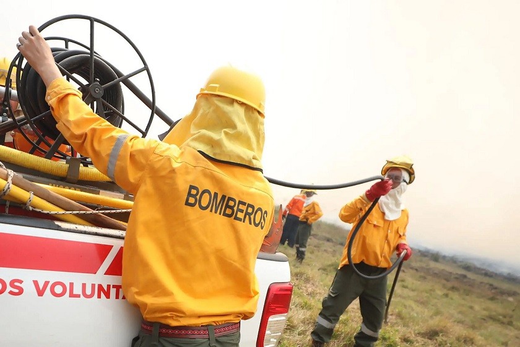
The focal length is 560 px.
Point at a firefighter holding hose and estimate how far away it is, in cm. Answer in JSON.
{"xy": [368, 254], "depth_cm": 472.9}
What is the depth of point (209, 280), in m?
2.44
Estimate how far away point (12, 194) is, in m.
2.37
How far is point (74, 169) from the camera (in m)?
2.84
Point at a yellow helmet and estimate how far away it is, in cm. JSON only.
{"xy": [236, 86], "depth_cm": 250.6}
